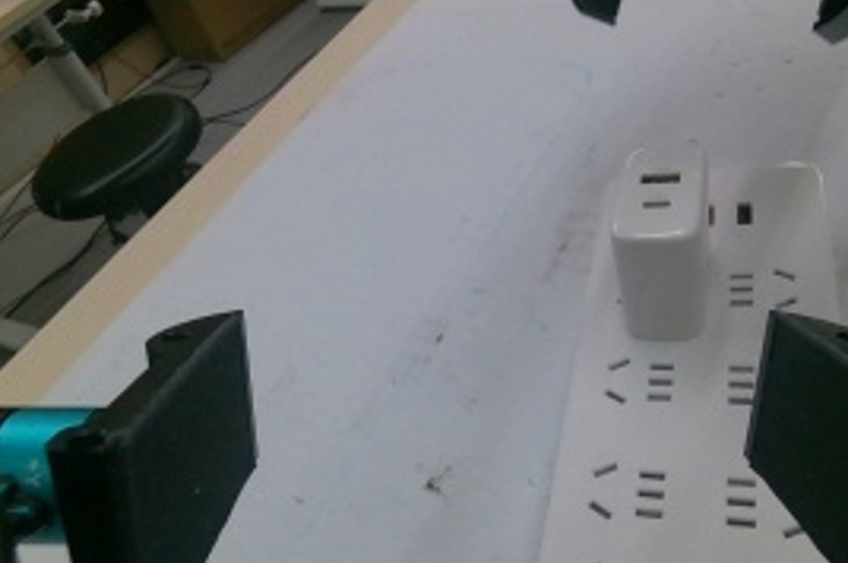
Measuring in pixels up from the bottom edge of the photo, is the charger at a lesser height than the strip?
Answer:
no
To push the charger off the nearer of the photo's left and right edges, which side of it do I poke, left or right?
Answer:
left
